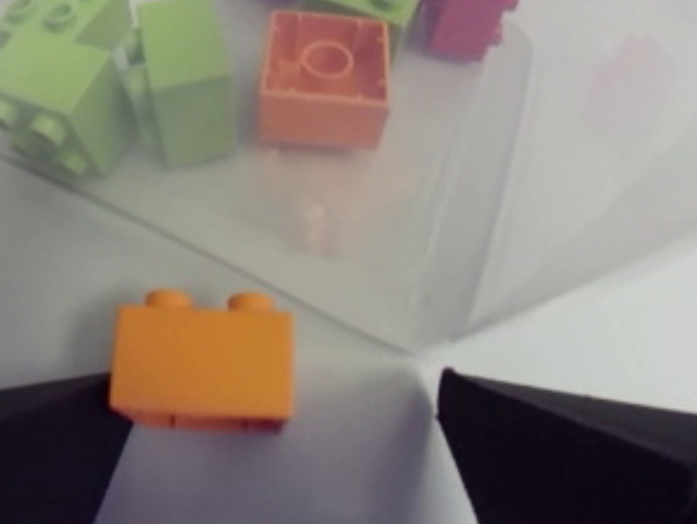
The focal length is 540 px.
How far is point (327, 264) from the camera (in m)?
0.132
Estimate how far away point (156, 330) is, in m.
0.090
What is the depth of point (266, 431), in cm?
11.2
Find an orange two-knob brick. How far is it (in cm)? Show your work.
Location: (202, 360)
Endpoints: (113, 359), (292, 359)
Apparent size = 292 - 113 = 179 px
Physical size ≈ 3.1 cm
Distance from the camera = focal length × physical size / apparent size = 540 × 3.1 / 179 = 9.4 cm
